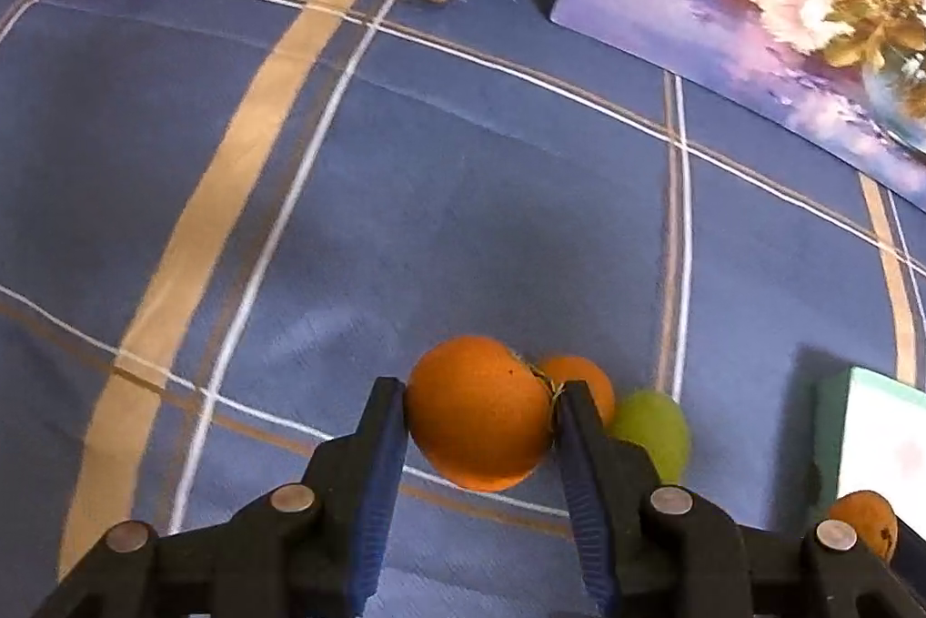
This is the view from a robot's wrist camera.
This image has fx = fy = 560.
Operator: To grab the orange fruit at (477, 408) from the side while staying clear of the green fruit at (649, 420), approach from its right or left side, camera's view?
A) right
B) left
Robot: B
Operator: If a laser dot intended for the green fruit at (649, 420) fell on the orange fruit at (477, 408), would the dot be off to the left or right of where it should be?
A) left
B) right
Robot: A
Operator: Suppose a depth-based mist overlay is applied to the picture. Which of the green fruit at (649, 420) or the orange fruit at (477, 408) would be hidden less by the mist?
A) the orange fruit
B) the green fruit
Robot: A
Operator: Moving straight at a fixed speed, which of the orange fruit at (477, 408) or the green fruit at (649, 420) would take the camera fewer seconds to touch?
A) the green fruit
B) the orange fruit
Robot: B
